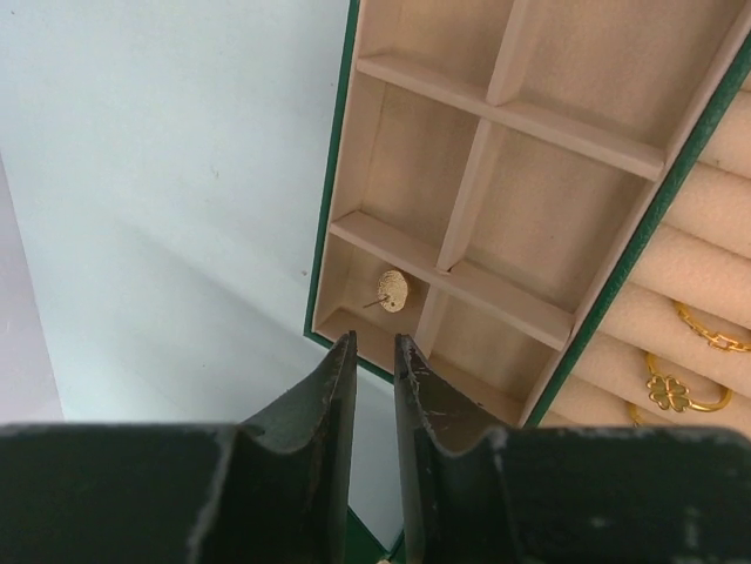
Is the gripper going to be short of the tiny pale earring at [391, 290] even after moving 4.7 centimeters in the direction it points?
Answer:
no
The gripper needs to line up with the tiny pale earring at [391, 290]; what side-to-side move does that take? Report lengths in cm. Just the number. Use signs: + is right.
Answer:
+0.6
